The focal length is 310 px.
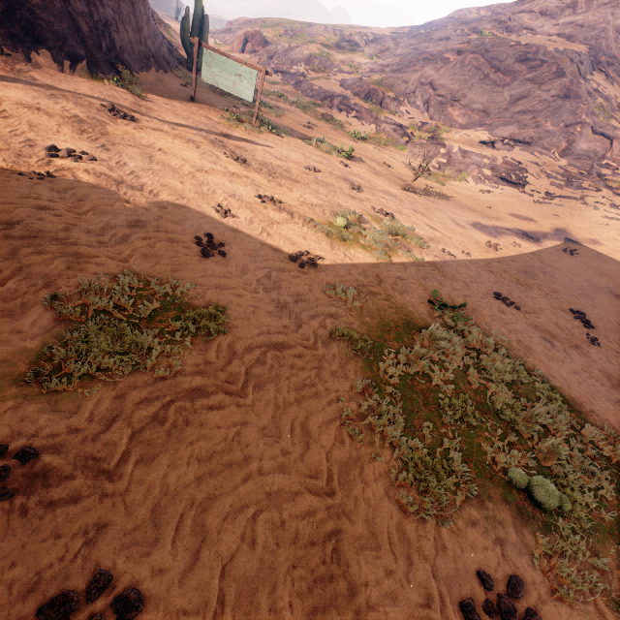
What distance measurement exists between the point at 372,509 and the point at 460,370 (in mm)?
3240

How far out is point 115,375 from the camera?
3270mm

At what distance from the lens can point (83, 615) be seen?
6.61 feet

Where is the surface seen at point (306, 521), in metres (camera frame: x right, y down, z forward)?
(-0.03, 1.97, 2.88)

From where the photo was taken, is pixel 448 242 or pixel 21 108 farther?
pixel 448 242

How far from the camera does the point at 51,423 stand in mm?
2752

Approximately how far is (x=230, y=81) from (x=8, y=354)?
14341 millimetres

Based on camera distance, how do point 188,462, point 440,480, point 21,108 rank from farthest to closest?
point 21,108 > point 440,480 > point 188,462

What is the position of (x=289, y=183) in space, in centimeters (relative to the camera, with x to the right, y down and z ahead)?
(-67, -406, 995)

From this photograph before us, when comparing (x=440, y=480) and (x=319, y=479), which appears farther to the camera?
(x=440, y=480)

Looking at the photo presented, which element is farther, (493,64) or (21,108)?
(493,64)

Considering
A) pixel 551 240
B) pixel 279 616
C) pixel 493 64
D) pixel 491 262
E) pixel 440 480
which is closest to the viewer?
pixel 279 616

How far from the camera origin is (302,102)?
82.3 ft

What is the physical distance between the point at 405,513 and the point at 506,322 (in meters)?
6.11

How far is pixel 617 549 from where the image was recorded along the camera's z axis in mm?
3877

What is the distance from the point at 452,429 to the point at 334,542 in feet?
7.94

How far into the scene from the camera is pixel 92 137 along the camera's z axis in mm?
7559

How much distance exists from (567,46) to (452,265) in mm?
33571

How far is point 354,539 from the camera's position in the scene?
2.93 m

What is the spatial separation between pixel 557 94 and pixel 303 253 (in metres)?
30.4

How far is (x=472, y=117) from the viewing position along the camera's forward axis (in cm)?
2683

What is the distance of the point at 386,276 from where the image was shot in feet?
23.9

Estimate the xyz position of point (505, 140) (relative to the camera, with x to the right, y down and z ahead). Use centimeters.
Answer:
(1447, -1253, 2298)
